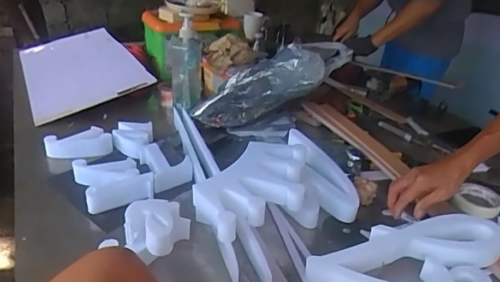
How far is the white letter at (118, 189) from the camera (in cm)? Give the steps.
Opposite edges: (75, 180), (153, 180)
Real span ≈ 15.6 cm
Span in pixels = 153 − 75 = 78 px
Focal length ≈ 420 px
Depth = focal length × real span / span in pixels = 420 × 15.6 / 78 = 84.0 cm
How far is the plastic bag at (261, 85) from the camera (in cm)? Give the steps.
Opposite edges: (200, 122), (343, 44)
Real span ≈ 41.1 cm
Span in pixels = √((343 − 200)² + (122 − 44)²) = 163 px
Depth = focal length × real span / span in pixels = 420 × 41.1 / 163 = 105.9 cm
